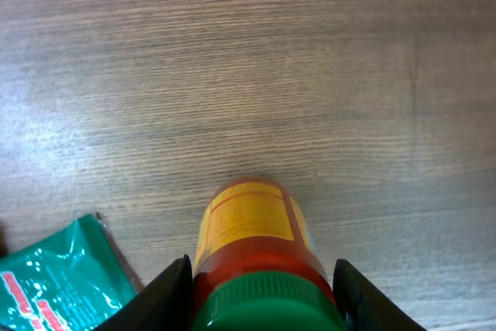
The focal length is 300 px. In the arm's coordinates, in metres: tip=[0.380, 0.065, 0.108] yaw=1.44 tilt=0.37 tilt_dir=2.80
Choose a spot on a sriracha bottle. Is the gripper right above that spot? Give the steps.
Sriracha bottle: at (251, 229)
Spot straight below the gripper: (262, 274)
Error right in the picture ≈ -0.003 m
Error up in the picture ≈ 0.013 m
Picture right, in the arm's axes = (cos(yaw), sin(yaw)) = (cos(1.44), sin(1.44)) = (0.130, 0.991)
Picture up, in the arm's axes = (-sin(yaw), cos(yaw)) = (-0.991, 0.130)
Move = error right · picture right + error up · picture up = -0.003 · (0.130, 0.991) + 0.013 · (-0.991, 0.130) = (-0.013, -0.001) m
Target = tip + move = (0.380, 0.065) + (-0.013, -0.001) = (0.367, 0.064) m
Length of the move = √((-0.013)² + (-0.001)²) = 0.013 m
Lined up (within 0.02 m)? 0.013 < 0.02, so yes
